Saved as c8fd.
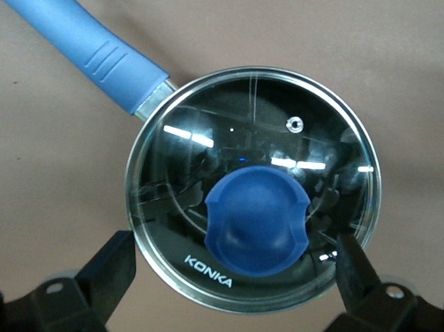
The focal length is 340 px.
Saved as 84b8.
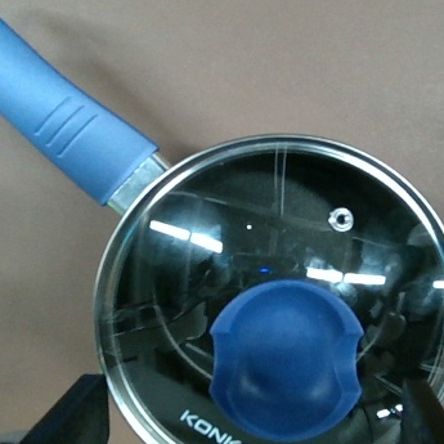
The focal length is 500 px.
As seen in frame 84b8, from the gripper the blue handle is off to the left.
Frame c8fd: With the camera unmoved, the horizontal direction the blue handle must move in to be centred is right.
